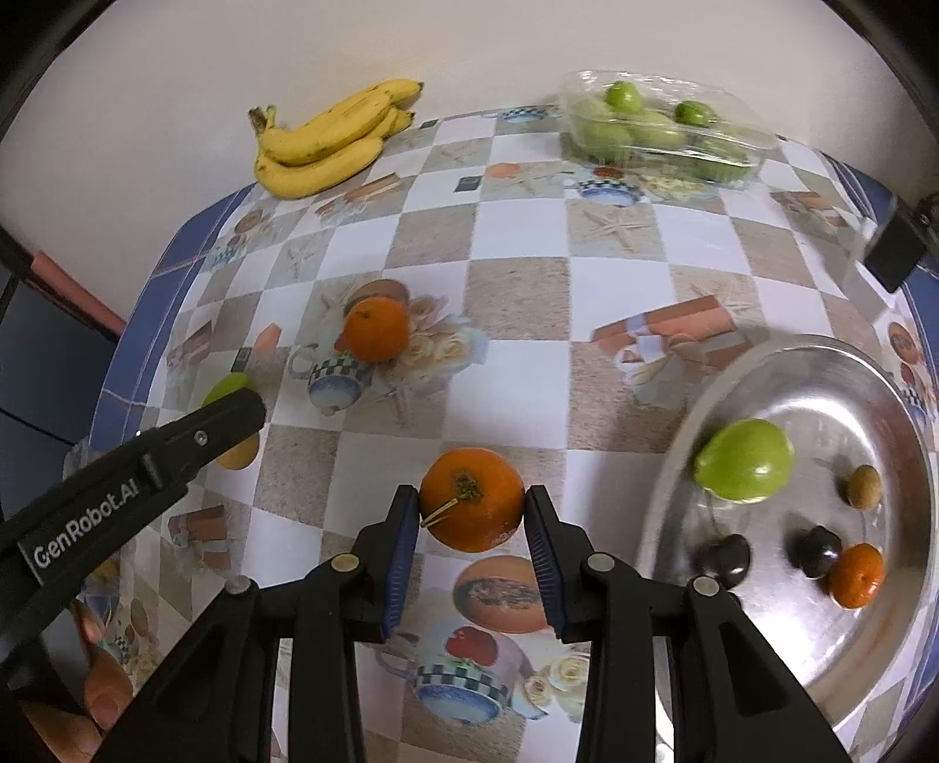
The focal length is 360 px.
If only the left half of the picture were kept, would the yellow fruit seen at (285, 181) be cropped out? no
Of two statements, 'the yellow fruit seen at (285, 181) is left of the centre' and 'the yellow fruit seen at (285, 181) is right of the centre', which is false, the second or the first? the second
A robot must reject the incorrect claim about distance to the camera. Which does it reject: the orange seen at (484, 488) is nearer or the yellow fruit seen at (285, 181) is nearer? the yellow fruit is nearer
If the image were mistakenly rotated 180 degrees, which side of centre would the green fruit seen at (745, 462) land on, right or left? left
If the rule is 'grab the yellow fruit seen at (285, 181) unless it is farther from the camera than the orange seen at (484, 488)', should the yellow fruit seen at (285, 181) be grabbed? no
In image pixel coordinates, with x growing rightward, does the green fruit seen at (745, 462) have a larger x value than the orange seen at (484, 488)? yes
